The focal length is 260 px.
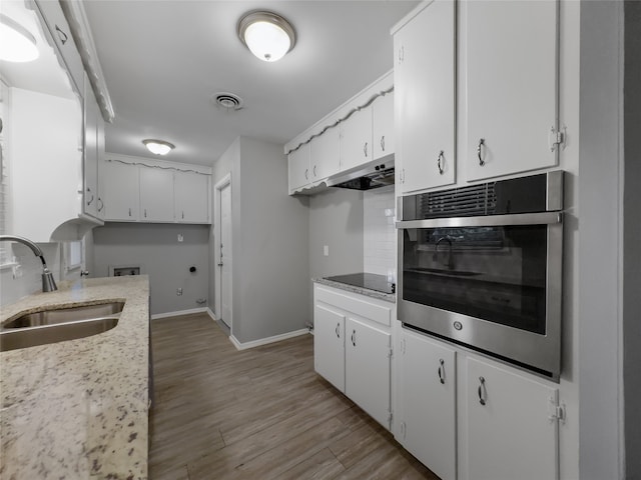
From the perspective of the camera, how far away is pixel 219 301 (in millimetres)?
4055

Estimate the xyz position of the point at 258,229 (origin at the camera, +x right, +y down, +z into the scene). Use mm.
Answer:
(-745, -127, 3189)

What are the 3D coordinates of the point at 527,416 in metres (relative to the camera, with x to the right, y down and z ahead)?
(0.82, 0.70, 1.04)

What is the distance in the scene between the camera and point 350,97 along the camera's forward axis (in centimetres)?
227

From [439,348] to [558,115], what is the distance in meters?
1.10

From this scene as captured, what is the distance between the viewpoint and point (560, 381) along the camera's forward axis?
0.96m

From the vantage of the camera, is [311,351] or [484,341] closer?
[484,341]

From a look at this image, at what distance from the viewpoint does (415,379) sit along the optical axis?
1439 millimetres

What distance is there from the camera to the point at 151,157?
3.92m

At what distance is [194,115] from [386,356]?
2721 mm

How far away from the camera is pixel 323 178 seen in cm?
266

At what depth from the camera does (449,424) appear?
1.29m

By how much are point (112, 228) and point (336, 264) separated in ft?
11.3

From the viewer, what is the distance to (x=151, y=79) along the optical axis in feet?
6.57

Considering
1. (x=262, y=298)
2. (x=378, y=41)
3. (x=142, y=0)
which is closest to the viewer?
(x=142, y=0)

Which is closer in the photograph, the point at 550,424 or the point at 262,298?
the point at 550,424

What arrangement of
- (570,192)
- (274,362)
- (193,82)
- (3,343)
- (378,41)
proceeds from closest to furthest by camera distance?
(570,192), (3,343), (378,41), (193,82), (274,362)

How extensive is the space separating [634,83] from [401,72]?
95cm

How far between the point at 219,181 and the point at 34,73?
8.09ft

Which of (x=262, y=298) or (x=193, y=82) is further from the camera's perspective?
(x=262, y=298)

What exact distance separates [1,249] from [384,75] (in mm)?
2551

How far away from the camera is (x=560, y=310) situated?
0.94 meters

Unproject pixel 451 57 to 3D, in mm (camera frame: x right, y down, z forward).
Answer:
(624, -873, 1260)
